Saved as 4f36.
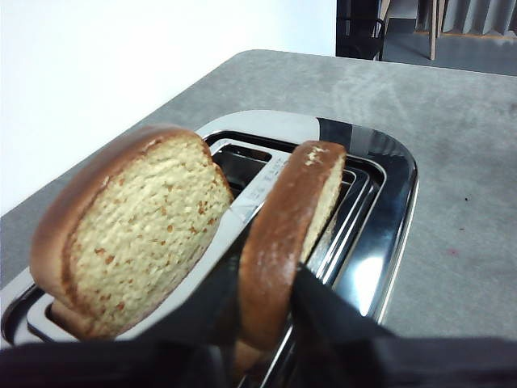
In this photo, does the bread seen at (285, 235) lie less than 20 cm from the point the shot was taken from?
Yes.
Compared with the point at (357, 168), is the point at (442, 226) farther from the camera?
Yes.
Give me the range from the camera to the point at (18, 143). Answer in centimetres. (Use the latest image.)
49.4 cm.
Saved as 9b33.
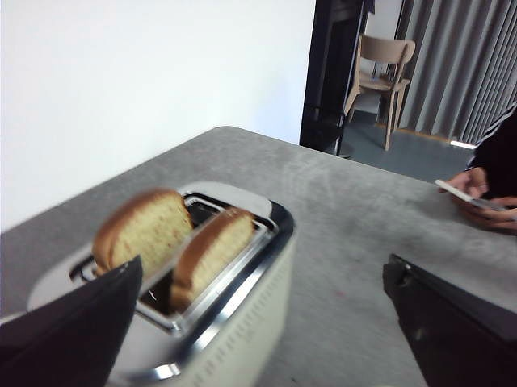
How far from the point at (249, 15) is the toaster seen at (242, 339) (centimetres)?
97.4 cm.
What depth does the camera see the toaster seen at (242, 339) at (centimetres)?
33.8 cm.
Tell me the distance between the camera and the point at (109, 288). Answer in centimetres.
10.6 cm.
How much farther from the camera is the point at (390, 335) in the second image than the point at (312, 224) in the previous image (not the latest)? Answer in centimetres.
37.9 cm.
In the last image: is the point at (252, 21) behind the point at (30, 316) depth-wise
Yes.
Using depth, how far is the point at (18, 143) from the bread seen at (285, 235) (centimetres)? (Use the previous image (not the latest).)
51.6 cm.
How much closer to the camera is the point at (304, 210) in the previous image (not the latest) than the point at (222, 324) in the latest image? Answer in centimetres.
17.1 cm.
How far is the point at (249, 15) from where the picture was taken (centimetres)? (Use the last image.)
106.4 cm.
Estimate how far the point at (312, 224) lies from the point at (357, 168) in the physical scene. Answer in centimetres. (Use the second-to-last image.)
10.3 cm.
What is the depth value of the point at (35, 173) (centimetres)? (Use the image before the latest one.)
52.7 cm.
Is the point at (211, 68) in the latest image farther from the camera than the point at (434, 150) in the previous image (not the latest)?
Yes.
